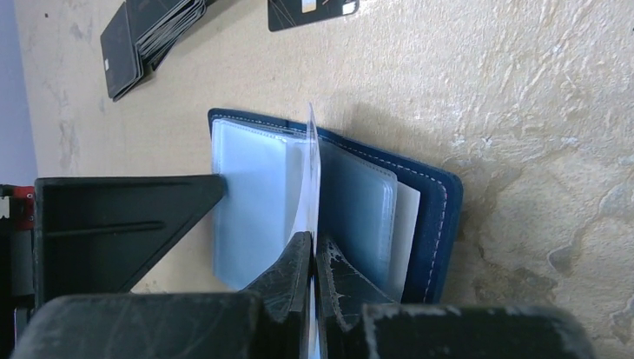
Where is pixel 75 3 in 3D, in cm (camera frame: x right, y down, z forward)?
(-24.2, -17.6, 37.4)

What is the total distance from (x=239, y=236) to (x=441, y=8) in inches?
5.63

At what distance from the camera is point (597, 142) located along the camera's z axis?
99 millimetres

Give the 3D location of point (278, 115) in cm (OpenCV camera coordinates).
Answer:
(-1.9, -3.2, 18.6)

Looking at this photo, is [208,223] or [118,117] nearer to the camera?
[208,223]

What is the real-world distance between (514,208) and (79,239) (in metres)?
0.175

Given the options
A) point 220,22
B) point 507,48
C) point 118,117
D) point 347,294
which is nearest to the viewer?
point 347,294

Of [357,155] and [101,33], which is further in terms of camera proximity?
[101,33]

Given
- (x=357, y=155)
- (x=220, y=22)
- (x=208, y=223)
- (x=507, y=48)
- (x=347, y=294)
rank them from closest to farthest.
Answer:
(x=347, y=294)
(x=507, y=48)
(x=357, y=155)
(x=220, y=22)
(x=208, y=223)

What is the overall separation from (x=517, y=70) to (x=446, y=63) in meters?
0.022

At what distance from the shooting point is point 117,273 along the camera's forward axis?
6.93 inches

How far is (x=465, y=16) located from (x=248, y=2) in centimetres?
11.5

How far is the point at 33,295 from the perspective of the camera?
0.163 m

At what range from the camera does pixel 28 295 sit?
0.163m

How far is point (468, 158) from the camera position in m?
0.124

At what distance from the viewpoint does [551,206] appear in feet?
0.356

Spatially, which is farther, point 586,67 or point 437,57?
point 437,57

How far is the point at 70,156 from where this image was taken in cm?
45.6

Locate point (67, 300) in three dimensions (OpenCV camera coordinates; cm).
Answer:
(-2.3, 1.1, 3.4)

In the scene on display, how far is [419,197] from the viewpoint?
0.399ft

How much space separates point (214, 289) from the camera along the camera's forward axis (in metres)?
0.253

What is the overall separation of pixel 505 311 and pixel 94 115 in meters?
0.425

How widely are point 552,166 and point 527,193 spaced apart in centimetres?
1.1
